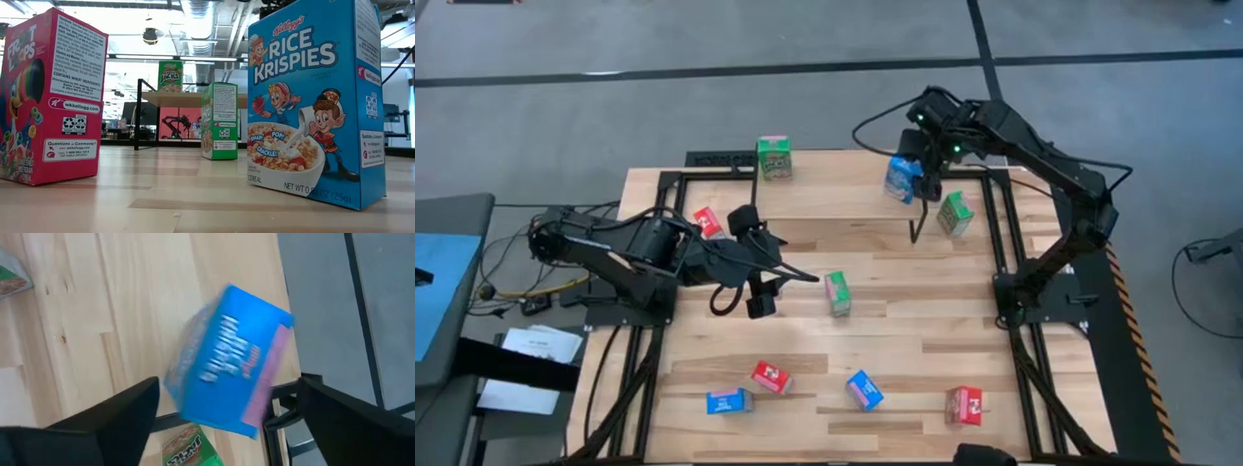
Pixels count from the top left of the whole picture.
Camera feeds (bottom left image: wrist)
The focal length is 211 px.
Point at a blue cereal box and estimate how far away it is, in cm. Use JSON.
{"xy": [223, 373], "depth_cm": 9.8}
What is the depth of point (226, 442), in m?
0.385
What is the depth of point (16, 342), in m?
0.304
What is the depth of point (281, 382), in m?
0.247
